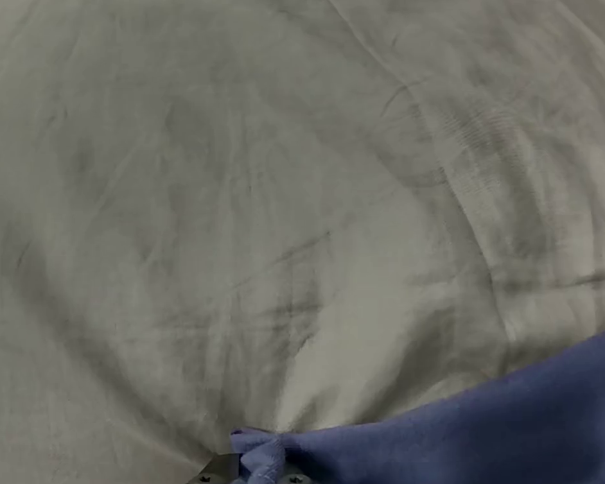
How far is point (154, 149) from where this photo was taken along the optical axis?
13.8 cm

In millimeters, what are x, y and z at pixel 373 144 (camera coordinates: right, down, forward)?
(28, -39, 142)

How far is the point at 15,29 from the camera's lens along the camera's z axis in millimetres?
214

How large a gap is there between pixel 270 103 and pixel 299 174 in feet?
0.115

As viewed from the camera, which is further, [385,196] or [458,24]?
[458,24]

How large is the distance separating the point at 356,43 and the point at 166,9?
0.397 ft

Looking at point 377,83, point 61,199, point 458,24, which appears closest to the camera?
point 61,199

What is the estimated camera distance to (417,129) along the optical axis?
0.146 meters

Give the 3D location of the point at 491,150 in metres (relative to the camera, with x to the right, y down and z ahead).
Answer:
(0.081, -0.041, 0.144)

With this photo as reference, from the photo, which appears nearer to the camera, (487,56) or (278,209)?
(278,209)

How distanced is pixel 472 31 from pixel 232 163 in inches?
6.59

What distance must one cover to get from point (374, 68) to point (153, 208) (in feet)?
0.381

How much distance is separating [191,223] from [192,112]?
0.164 ft

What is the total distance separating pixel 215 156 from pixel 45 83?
12.8 cm

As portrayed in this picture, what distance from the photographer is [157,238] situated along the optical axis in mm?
131

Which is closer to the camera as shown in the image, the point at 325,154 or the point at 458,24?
the point at 325,154

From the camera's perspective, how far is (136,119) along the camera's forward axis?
0.143 meters

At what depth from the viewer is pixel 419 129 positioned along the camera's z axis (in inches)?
5.74

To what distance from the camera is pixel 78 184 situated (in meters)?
0.130

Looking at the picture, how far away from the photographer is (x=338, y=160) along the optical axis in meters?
0.141

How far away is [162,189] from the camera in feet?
0.442

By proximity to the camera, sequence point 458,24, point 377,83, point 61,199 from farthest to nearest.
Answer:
point 458,24 → point 377,83 → point 61,199

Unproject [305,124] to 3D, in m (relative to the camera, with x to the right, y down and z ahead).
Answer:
(0.002, -0.047, 0.143)
